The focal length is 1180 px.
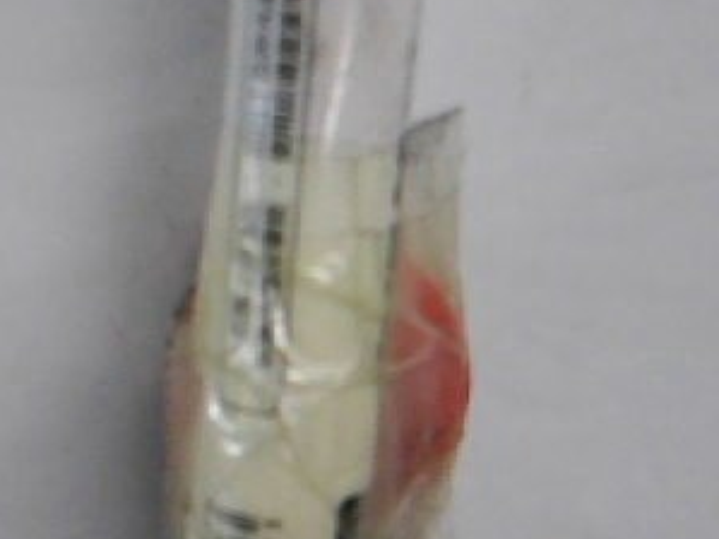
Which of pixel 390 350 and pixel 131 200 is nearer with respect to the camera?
pixel 390 350

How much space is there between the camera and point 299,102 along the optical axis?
0.293ft

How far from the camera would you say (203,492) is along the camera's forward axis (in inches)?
3.74

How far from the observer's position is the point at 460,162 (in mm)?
132

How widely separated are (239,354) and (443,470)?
0.030 metres

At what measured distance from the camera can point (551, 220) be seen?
0.139m

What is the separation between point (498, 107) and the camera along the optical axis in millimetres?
134

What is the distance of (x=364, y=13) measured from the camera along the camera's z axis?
0.292 feet

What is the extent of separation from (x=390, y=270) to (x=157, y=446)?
5.2 centimetres

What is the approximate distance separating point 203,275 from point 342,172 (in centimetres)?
1.5

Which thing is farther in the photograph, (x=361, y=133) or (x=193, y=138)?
(x=193, y=138)

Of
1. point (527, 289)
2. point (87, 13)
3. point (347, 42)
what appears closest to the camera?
point (347, 42)

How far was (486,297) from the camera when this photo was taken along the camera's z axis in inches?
5.49

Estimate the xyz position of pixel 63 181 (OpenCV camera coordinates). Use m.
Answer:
(-0.031, -0.009, 0.124)

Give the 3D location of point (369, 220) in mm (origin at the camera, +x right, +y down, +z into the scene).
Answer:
(1, -4, 92)

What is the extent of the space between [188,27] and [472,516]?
0.226 feet

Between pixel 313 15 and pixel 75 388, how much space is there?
0.060 metres

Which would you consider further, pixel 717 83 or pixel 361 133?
pixel 717 83

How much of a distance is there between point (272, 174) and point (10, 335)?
0.051 metres

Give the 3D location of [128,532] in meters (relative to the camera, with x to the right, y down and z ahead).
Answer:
(-0.027, 0.031, 0.138)

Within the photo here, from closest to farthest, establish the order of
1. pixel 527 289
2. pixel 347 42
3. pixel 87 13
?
pixel 347 42
pixel 87 13
pixel 527 289

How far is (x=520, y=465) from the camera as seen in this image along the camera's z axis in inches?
5.81

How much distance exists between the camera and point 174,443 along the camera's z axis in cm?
10.1
